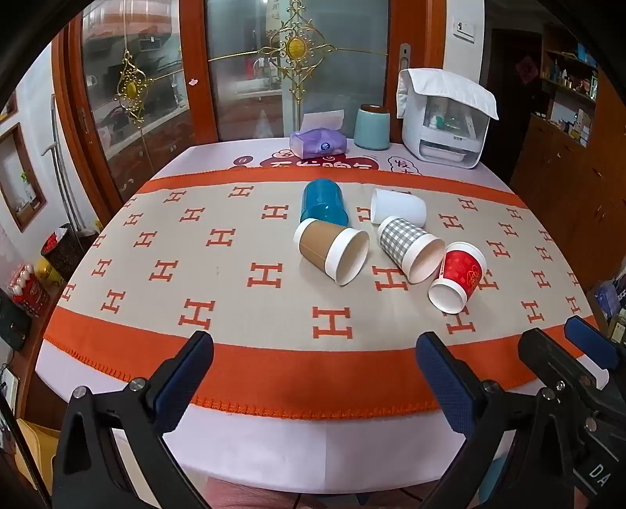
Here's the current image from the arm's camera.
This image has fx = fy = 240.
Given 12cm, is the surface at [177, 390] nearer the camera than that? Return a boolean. true
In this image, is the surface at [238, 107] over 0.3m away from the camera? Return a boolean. true
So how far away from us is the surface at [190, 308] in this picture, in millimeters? 287mm
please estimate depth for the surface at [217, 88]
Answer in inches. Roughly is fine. 25in
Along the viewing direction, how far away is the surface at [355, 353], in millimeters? 251mm
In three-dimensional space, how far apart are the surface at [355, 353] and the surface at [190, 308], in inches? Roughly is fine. 8in
